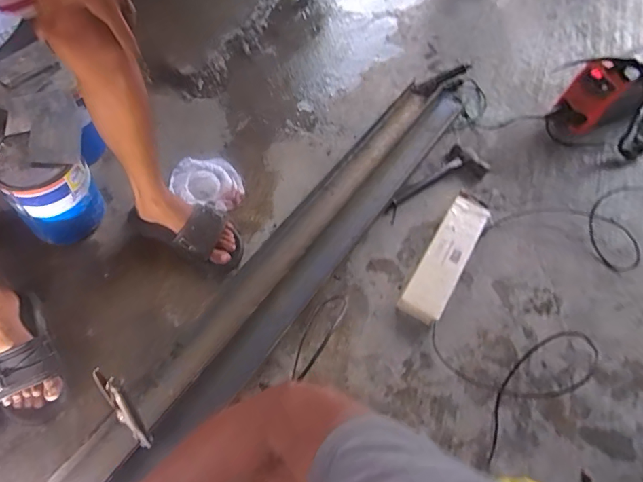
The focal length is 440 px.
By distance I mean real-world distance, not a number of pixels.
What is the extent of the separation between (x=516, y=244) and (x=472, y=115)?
37.6 centimetres

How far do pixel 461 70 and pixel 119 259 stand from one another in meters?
1.030

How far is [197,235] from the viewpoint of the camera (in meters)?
0.895

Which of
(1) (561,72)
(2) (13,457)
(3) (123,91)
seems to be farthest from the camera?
(1) (561,72)

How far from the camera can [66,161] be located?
2.493 feet

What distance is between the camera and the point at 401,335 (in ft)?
2.967

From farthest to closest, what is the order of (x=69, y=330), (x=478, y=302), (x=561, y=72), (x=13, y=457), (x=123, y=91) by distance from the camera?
(x=561, y=72), (x=478, y=302), (x=69, y=330), (x=13, y=457), (x=123, y=91)

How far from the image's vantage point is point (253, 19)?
1345 mm

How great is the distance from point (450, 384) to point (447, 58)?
3.042 feet

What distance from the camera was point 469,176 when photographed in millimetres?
1127

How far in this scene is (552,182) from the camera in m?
1.140

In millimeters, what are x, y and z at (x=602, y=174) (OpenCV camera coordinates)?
(652, -160, 1167)

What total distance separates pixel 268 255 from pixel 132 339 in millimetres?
325

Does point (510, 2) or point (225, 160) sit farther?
point (510, 2)

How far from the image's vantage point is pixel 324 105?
1.200 metres

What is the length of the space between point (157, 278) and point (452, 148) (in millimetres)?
785

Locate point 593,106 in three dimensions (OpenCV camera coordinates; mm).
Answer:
(637, -323, 1173)

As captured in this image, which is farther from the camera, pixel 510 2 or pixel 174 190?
pixel 510 2

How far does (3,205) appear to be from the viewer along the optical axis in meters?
0.917

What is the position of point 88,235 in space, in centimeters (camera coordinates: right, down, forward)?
(-51.5, -1.2, 91.2)

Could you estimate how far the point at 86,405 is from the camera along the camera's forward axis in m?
0.734

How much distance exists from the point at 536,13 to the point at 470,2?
0.200m

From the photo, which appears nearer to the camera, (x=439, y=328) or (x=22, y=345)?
(x=22, y=345)
